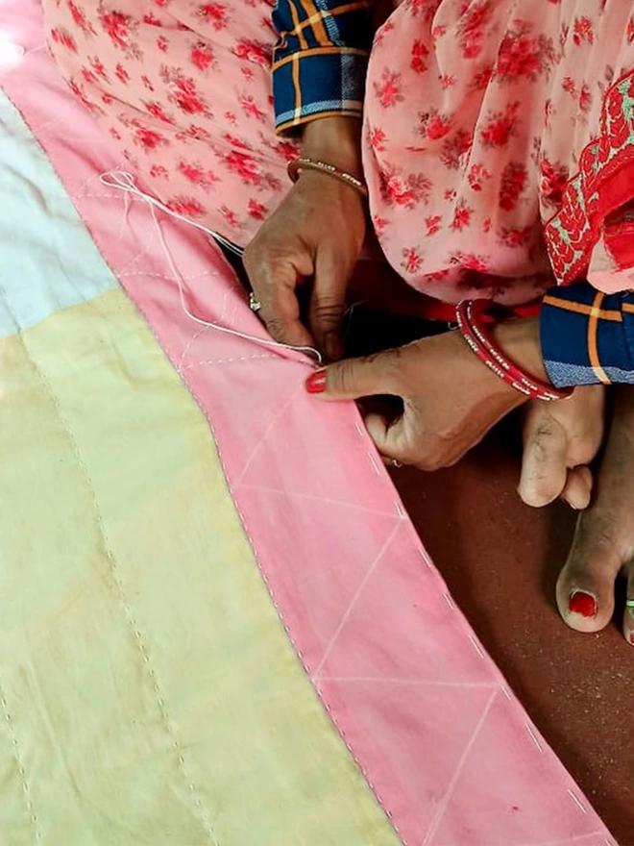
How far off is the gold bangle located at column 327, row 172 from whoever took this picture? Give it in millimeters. 982
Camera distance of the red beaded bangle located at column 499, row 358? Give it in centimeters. 90.1
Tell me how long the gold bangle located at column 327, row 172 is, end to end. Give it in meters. 0.053
